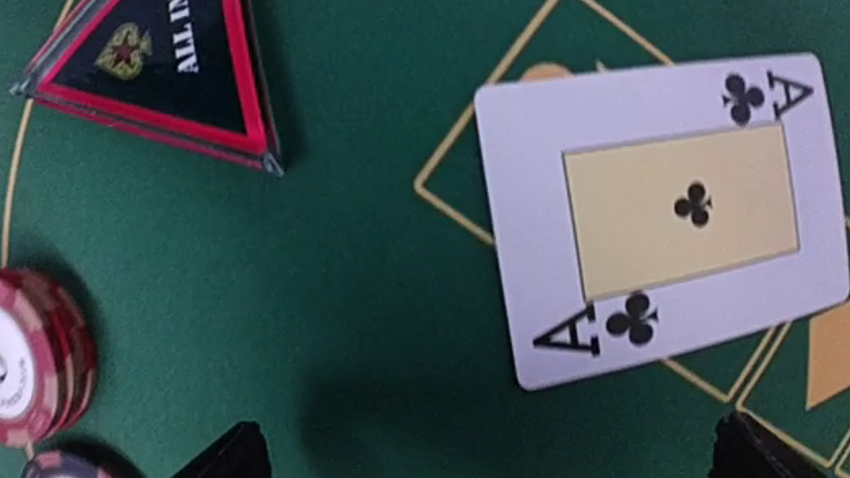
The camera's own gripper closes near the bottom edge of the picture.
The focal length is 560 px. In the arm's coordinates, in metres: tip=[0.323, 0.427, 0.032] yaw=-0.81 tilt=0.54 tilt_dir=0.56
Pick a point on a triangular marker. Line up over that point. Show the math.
Triangular marker: at (153, 57)
Going straight down, the gripper lands at: (485, 428)
Gap right in the image ≈ -0.070 m
Gap up in the image ≈ 0.078 m
Image right, in the arm's axes = (cos(yaw), sin(yaw)) = (cos(-0.81), sin(-0.81)) = (0.689, -0.724)
Image up, in the arm's axes = (-sin(yaw), cos(yaw)) = (0.724, 0.689)
Move = gap right × image right + gap up × image up = -0.070 × (0.689, -0.724) + 0.078 × (0.724, 0.689) = (0.008, 0.104) m
Goal = tip + move = (0.323, 0.427) + (0.008, 0.104) = (0.331, 0.531) m
Length of the move = √(0.008² + 0.104²) = 0.104 m
Lined up before the move (within 0.02 m)? 0.104 ≥ 0.02, so no
